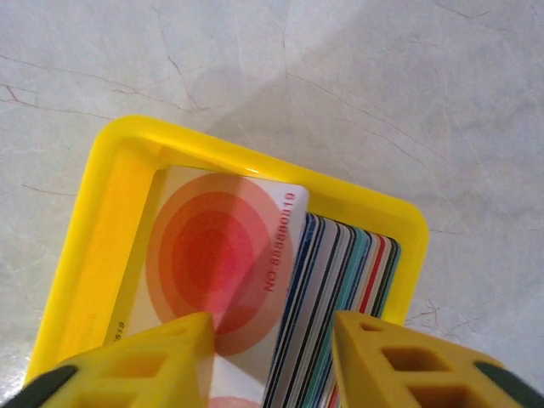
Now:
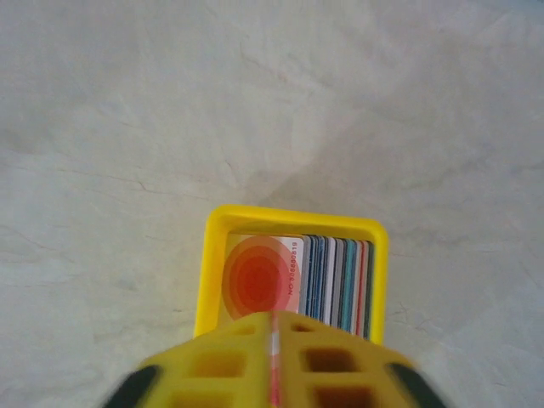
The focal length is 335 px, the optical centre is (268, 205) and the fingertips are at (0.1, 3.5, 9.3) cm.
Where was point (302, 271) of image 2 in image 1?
[295, 254]
